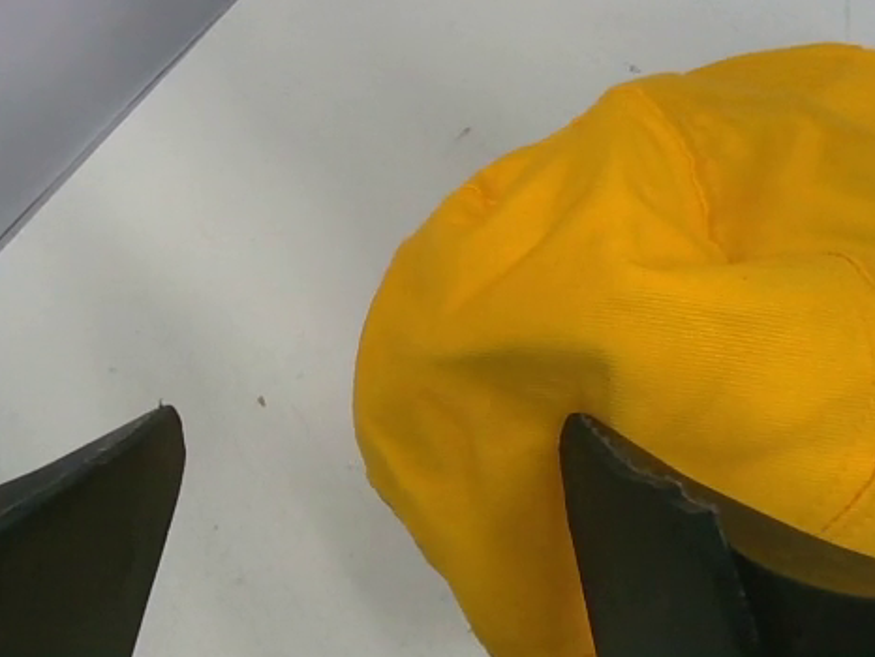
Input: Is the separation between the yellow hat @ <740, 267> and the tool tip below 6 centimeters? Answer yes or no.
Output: No.
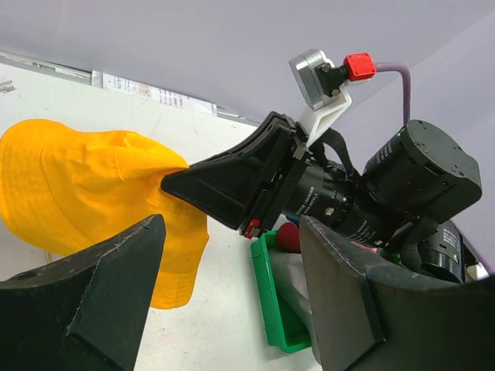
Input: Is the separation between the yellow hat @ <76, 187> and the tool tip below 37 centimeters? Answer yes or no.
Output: Yes.
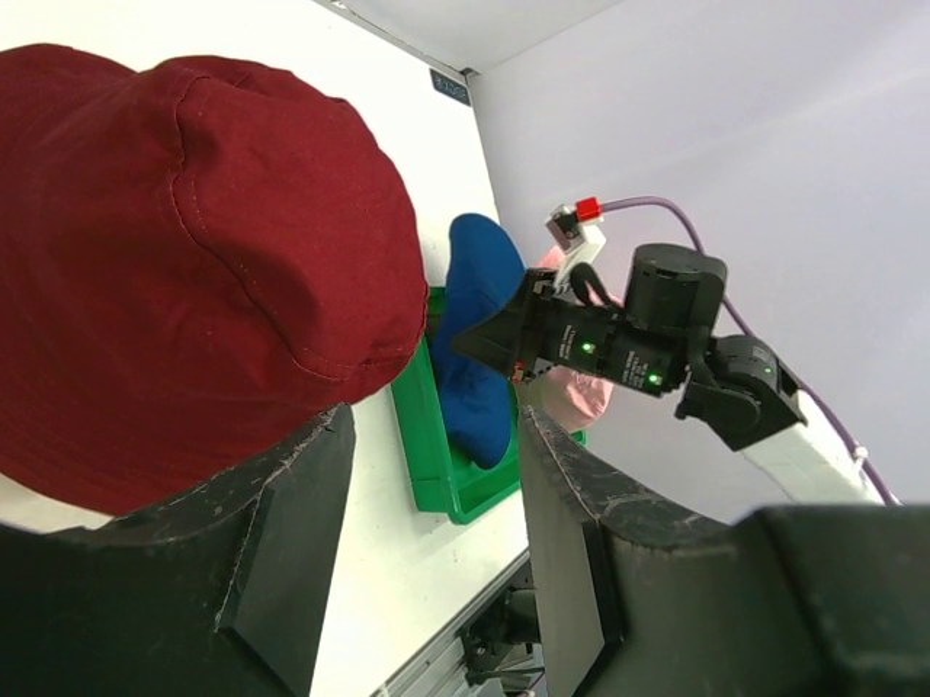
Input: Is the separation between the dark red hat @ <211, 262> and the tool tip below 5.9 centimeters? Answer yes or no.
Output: No.
